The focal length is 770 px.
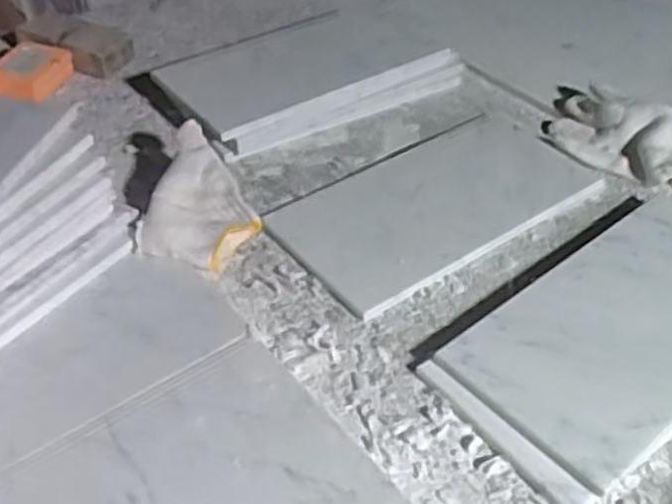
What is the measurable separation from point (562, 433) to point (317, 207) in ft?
1.022

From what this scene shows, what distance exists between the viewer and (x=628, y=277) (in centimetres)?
64.2

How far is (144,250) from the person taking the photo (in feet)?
2.195

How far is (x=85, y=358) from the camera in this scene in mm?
593

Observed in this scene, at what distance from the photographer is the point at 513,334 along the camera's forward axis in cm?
59.4

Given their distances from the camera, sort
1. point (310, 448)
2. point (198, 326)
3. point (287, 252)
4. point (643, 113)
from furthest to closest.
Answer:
point (643, 113) > point (287, 252) > point (198, 326) > point (310, 448)

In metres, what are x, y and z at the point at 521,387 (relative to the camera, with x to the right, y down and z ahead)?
(0.135, 0.099, 0.562)

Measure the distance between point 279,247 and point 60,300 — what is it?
188 millimetres

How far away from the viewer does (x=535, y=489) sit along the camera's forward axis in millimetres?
517

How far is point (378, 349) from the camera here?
60.9 cm

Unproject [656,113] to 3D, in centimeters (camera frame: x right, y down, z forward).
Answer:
(32.9, -14.3, 79.1)

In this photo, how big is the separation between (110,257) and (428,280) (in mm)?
273

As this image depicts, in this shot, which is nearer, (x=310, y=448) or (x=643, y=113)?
(x=310, y=448)

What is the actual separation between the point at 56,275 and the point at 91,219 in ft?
0.184

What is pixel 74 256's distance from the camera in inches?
25.15

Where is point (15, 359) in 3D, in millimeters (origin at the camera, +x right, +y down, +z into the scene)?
(-245, 82, 593)

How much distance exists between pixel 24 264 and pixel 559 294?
42.7 cm

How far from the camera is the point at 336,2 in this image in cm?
112.9

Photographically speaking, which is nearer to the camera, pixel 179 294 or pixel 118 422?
pixel 118 422

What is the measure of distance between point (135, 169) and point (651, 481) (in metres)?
0.542

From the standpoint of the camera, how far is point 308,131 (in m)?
0.816

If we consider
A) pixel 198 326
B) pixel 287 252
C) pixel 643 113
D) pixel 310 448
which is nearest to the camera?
pixel 310 448
